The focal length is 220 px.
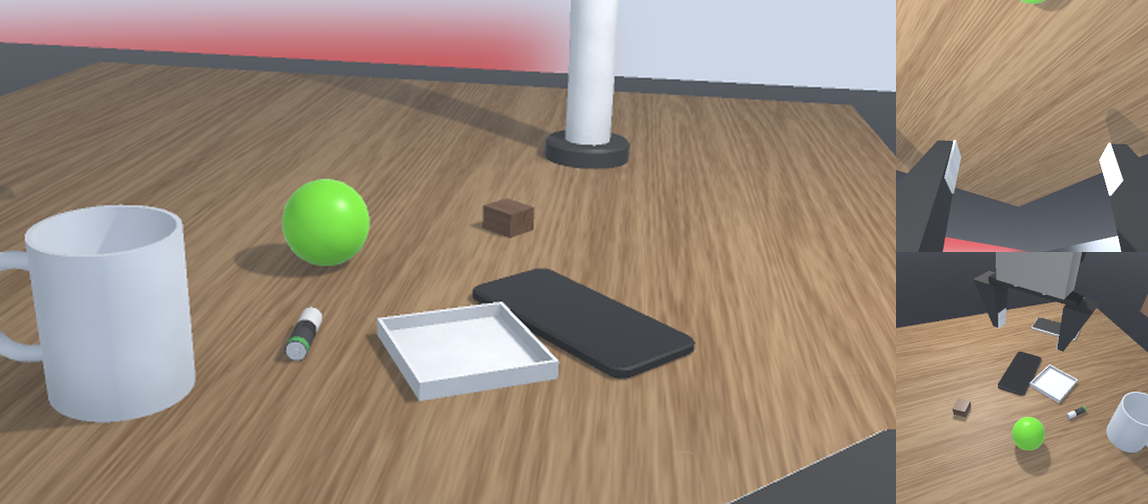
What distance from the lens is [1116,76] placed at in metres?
0.432

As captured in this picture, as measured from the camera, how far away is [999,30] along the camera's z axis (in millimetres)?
359

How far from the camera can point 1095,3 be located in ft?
1.077

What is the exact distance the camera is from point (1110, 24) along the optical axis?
35.2 centimetres

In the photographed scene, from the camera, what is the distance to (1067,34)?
0.365 m

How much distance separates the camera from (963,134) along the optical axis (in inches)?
22.57

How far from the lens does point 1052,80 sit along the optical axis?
1.438 feet

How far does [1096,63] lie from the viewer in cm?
40.9

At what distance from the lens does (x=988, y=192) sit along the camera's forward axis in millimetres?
868
